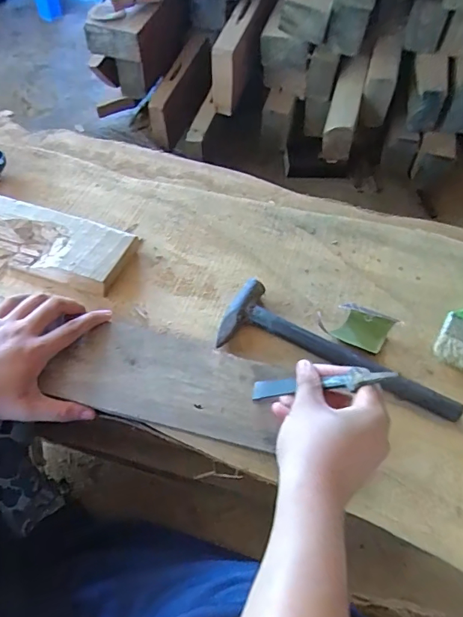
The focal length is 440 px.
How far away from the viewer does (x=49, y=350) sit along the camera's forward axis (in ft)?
1.441

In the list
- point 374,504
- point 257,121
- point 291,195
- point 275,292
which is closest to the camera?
point 374,504

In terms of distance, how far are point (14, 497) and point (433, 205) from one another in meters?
1.071

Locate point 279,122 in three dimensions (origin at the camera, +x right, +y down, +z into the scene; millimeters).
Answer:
(128, -493, 1162)

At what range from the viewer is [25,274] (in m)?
0.547

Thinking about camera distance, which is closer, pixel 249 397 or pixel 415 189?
pixel 249 397

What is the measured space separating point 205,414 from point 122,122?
1.175 meters

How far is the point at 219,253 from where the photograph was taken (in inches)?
23.26

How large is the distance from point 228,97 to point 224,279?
0.667 m

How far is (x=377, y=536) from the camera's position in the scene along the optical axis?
0.623 meters

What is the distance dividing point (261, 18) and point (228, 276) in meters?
0.808

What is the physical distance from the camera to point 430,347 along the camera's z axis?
20.17 inches

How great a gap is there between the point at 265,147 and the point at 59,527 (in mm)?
1034

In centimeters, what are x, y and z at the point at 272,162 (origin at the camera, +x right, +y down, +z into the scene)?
(11.9, -42.0, 126.6)

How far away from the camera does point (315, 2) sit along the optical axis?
89.2cm

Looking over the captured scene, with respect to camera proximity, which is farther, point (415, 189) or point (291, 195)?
point (415, 189)

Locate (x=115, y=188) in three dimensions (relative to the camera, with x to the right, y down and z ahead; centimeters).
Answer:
(-17.3, -18.0, 65.8)

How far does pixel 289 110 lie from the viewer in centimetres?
113.4

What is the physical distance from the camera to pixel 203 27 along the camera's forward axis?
114.1 cm

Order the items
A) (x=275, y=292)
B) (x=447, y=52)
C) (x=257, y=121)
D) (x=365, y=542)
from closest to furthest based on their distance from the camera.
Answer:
(x=275, y=292) < (x=365, y=542) < (x=447, y=52) < (x=257, y=121)

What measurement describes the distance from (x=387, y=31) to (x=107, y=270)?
88.6cm

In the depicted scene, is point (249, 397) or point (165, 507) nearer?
point (249, 397)

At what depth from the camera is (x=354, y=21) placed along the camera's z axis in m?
0.917
